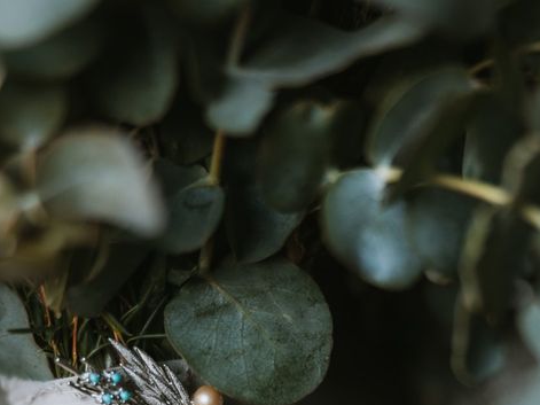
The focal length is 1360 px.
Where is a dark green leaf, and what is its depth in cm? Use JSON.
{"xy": [322, 48], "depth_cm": 30.5}
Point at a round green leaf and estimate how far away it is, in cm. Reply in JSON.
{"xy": [253, 332], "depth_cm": 35.6}
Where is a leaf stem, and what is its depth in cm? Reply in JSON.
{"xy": [220, 134], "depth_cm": 32.5}
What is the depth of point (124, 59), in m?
0.304
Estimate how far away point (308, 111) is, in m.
0.311
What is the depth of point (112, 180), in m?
0.276
